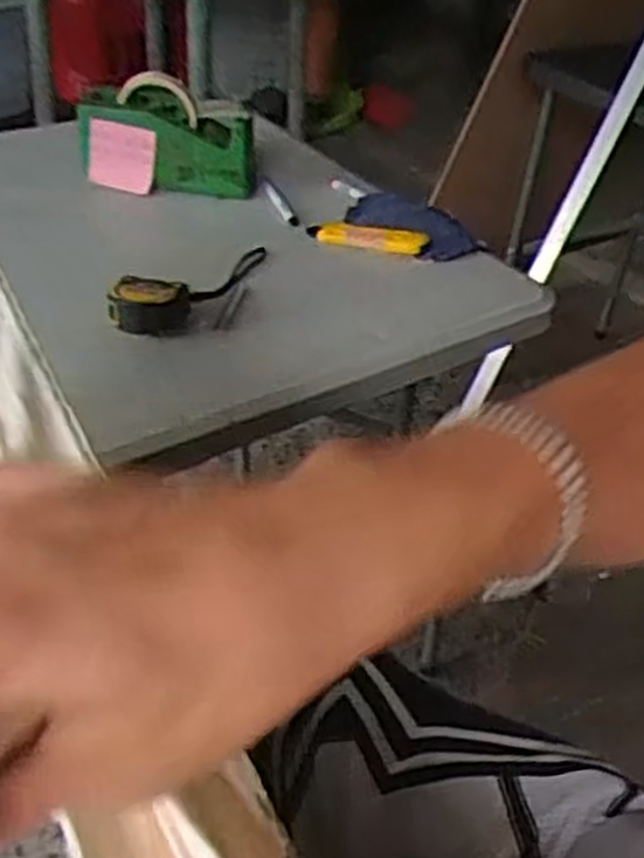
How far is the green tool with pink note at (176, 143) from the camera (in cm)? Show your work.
Endpoints: (78, 135), (254, 135)
Actual size ≈ 21.5 cm
Apparent size = 254 − 78 = 176 px
Focal length ≈ 940 px
Distance = focal length × actual size / apparent size = 940 × 21.5 / 176 = 114.8 cm
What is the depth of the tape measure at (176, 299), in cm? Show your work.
Endpoints: (108, 293), (266, 259)
Actual size ≈ 16.6 cm
Apparent size = √((266 − 108)² + (293 − 259)²) = 162 px
Distance = focal length × actual size / apparent size = 940 × 16.6 / 162 = 96.3 cm
